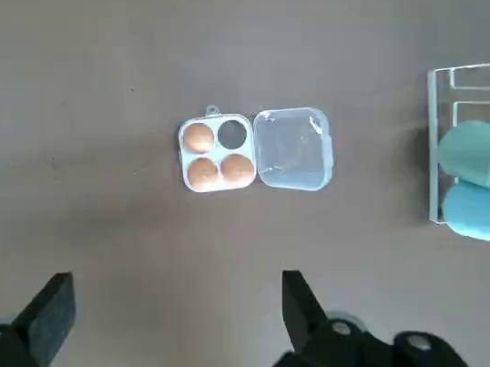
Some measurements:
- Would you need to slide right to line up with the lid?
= yes
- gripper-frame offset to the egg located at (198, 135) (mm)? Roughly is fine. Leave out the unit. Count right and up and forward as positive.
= +4, +38, +319
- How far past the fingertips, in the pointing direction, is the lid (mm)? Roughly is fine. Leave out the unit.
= 327
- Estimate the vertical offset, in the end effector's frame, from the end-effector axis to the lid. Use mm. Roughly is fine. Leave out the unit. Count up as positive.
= +25
